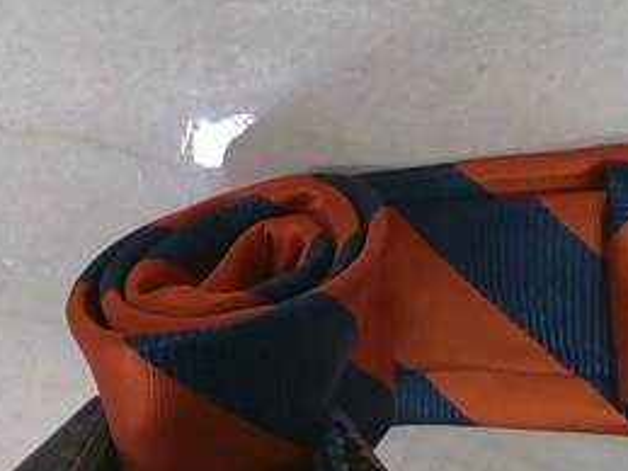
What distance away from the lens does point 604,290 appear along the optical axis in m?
0.16

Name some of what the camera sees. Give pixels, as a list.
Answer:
- striped tie (522,287)

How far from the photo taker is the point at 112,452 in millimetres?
119

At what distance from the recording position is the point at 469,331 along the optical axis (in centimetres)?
17.3

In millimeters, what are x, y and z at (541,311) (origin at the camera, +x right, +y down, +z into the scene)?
(39, 13, 166)

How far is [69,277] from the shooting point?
0.669ft

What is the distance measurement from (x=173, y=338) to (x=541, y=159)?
8.3 cm

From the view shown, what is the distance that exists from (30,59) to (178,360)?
3.87 inches

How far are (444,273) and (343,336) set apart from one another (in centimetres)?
5.0

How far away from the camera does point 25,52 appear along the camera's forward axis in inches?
7.33

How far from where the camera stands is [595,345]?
0.543 ft

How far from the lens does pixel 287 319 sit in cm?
11.7

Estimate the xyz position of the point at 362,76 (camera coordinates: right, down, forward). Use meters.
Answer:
(0.008, -0.028, 0.172)

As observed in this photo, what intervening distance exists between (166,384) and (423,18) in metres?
0.08

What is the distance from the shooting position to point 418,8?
6.49 inches
